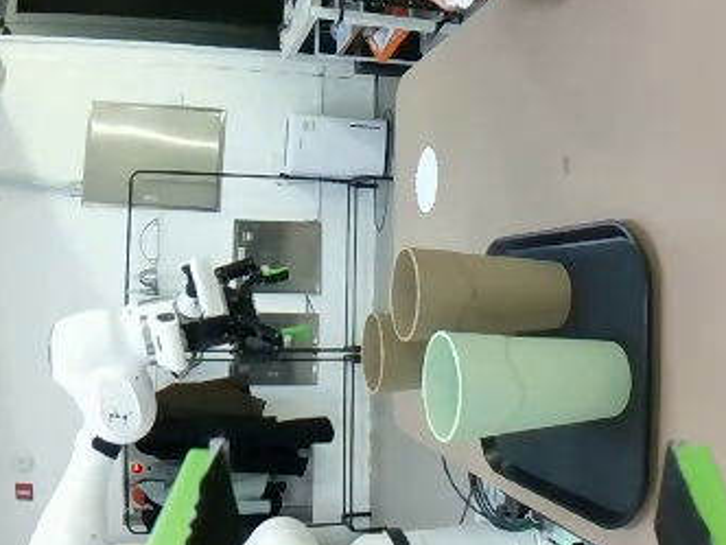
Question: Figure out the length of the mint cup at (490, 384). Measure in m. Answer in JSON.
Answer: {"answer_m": 0.174}

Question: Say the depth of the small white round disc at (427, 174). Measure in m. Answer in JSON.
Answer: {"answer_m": 1.161}

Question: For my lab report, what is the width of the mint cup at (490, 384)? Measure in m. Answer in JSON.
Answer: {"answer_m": 0.073}

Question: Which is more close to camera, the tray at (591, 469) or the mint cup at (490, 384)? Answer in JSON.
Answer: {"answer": "mint cup"}

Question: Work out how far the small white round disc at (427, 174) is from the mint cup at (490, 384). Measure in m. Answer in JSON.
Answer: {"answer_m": 0.617}

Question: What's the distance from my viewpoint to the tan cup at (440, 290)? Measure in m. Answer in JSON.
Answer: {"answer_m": 0.681}

